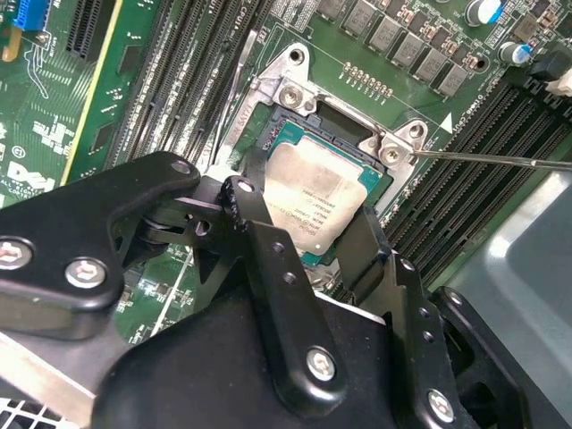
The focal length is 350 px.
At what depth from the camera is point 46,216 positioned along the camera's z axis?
6.6 cm

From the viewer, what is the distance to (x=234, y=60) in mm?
131

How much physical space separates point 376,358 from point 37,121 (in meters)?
0.152

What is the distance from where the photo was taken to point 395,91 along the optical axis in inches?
5.39

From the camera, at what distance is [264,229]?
0.090 meters

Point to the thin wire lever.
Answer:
(492, 160)

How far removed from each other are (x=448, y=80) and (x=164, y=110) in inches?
4.25

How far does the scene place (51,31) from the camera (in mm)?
127

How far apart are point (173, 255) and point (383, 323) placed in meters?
0.112

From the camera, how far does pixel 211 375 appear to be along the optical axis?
0.057m

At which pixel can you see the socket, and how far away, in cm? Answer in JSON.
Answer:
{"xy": [349, 121], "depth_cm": 14.1}

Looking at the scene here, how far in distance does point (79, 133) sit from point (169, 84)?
0.039 meters

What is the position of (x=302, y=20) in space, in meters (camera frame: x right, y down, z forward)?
(0.006, -0.069, 0.126)

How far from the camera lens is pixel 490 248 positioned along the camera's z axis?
0.167 metres

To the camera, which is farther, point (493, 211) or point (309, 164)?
point (493, 211)

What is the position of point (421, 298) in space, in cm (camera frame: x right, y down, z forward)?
(3.9, 2.5, 10.1)

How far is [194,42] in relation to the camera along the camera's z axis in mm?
127

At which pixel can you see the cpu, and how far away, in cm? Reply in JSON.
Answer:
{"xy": [317, 193], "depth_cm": 14.2}

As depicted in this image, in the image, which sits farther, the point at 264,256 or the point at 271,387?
the point at 264,256

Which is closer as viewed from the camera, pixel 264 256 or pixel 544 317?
pixel 264 256
